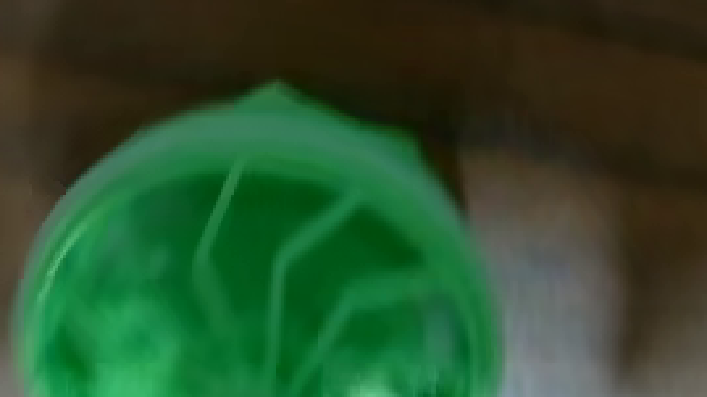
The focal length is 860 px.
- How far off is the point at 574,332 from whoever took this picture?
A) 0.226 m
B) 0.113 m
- B)
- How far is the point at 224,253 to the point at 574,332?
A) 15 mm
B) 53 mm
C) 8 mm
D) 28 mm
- B)
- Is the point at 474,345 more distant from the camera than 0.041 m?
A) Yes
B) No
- A)
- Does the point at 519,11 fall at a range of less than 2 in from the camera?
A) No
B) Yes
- A)
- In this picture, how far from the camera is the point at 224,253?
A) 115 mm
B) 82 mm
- B)
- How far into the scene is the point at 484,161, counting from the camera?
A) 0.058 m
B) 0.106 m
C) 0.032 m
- B)
